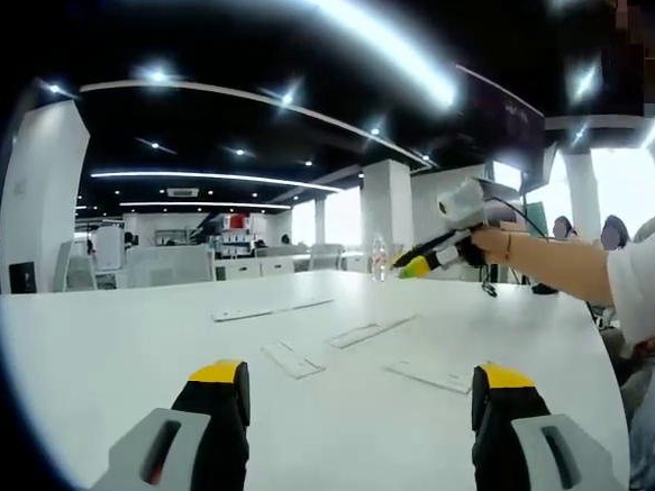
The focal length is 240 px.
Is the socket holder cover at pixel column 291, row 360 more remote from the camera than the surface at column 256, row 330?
no
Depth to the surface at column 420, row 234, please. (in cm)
515.9
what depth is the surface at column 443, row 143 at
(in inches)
141.2
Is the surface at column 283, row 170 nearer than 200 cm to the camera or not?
no
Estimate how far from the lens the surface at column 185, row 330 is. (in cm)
35.0
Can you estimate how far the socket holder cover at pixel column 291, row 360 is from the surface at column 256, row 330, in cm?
13.0
